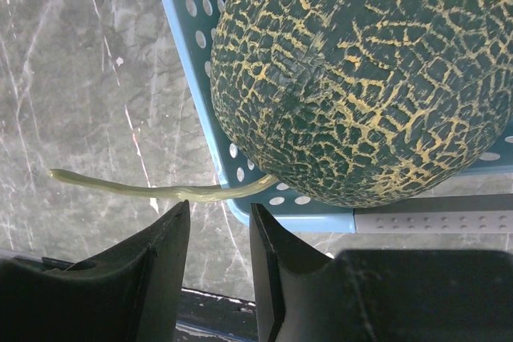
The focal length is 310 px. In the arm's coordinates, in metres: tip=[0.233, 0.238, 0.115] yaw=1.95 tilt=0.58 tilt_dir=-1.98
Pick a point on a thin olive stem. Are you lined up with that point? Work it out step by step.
Thin olive stem: at (198, 194)
Where the gripper would land: (232, 195)
Gap right in the picture ≈ -0.018 m
Gap up in the picture ≈ -0.002 m
Picture right, in the arm's axes = (cos(yaw), sin(yaw)) = (cos(1.95), sin(1.95)) = (-0.370, 0.929)
Picture up, in the arm's axes = (-sin(yaw), cos(yaw)) = (-0.929, -0.370)
Move = gap right × picture right + gap up × picture up = -0.018 × (-0.370, 0.929) + (-0.002) × (-0.929, -0.370) = (0.009, -0.016) m
Target = tip + move = (0.233, 0.238) + (0.009, -0.016) = (0.242, 0.222) m
Length of the move = √(0.009² + (-0.016)²) = 0.018 m
Lined up (within 0.02 m)? 0.018 < 0.02, so yes
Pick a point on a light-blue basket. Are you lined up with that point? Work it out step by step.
Light-blue basket: at (305, 215)
Where the gripper would land: (232, 195)
Gap right in the picture ≈ 0.037 m
Gap up in the picture ≈ -0.007 m
Picture right, in the arm's axes = (cos(yaw), sin(yaw)) = (cos(1.95), sin(1.95)) = (-0.370, 0.929)
Picture up, in the arm's axes = (-sin(yaw), cos(yaw)) = (-0.929, -0.370)
Move = gap right × picture right + gap up × picture up = 0.037 × (-0.370, 0.929) + (-0.007) × (-0.929, -0.370) = (-0.007, 0.037) m
Target = tip + move = (0.233, 0.238) + (-0.007, 0.037) = (0.226, 0.275) m
Length of the move = √((-0.007)² + 0.037²) = 0.038 m
Lined up (within 0.02 m)? 0.038 ≥ 0.02, so no
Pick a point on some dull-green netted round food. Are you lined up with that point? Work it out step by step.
Dull-green netted round food: at (368, 89)
Where the gripper would land: (232, 195)
Gap right in the picture ≈ 0.056 m
Gap up in the picture ≈ 0.066 m
Picture right, in the arm's axes = (cos(yaw), sin(yaw)) = (cos(1.95), sin(1.95)) = (-0.370, 0.929)
Picture up, in the arm's axes = (-sin(yaw), cos(yaw)) = (-0.929, -0.370)
Move = gap right × picture right + gap up × picture up = 0.056 × (-0.370, 0.929) + 0.066 × (-0.929, -0.370) = (-0.082, 0.028) m
Target = tip + move = (0.233, 0.238) + (-0.082, 0.028) = (0.151, 0.266) m
Length of the move = √((-0.082)² + 0.028²) = 0.087 m
Lined up (within 0.02 m)? 0.087 ≥ 0.02, so no
